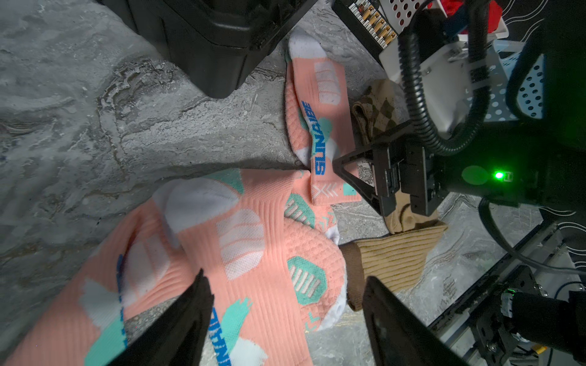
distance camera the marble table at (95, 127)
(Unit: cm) 18.8
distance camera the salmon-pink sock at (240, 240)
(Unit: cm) 19.1
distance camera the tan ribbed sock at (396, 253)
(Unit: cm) 27.3
